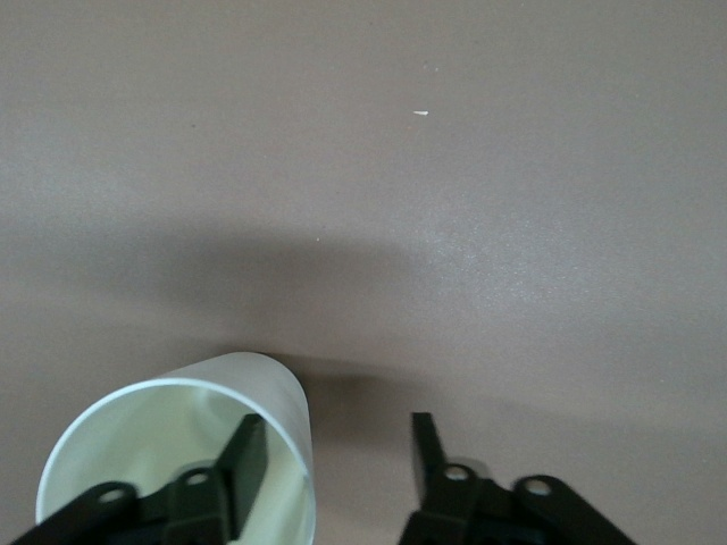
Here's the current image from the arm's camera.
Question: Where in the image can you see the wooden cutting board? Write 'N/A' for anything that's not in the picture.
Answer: N/A

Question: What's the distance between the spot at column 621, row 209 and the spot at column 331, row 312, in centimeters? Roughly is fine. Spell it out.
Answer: fourteen centimetres

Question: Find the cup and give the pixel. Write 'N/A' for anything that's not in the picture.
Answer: column 149, row 444

